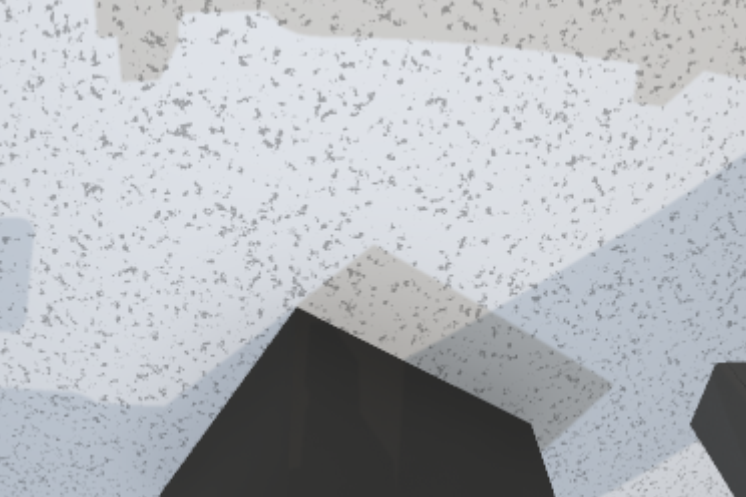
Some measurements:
### Please estimate how far point (606, 143) lies ahead of the gripper tips along its pointing axis. [cm] Reply in plain English.
The along-axis distance from the fingertips to point (606, 143) works out to 8.8 cm.

### Measure the sideways offset of point (606, 143) from the jaws. [cm] Reply in plain English.
In the left-right direction, point (606, 143) is displaced from the claw by 7.5 cm to the right.

